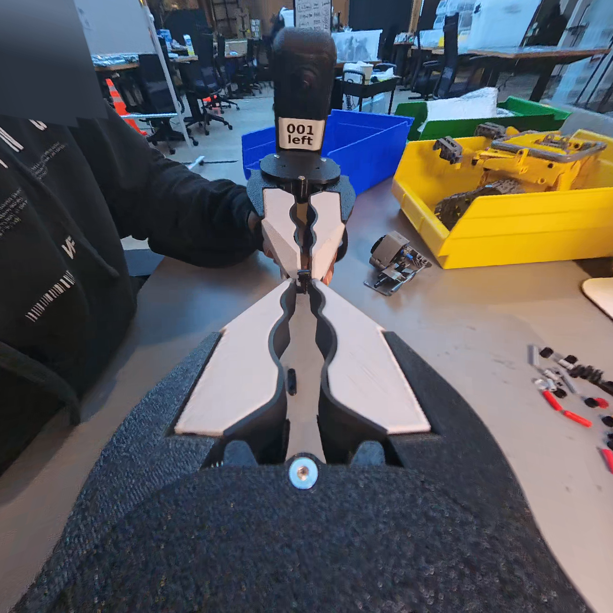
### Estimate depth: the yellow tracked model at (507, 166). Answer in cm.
31.4

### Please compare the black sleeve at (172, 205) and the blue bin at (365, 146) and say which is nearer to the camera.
black sleeve

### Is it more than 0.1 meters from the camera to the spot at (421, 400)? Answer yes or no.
No

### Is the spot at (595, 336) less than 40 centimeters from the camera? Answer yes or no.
Yes

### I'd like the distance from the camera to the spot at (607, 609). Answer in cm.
13.8

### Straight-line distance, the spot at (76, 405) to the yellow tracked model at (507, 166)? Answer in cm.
51.8

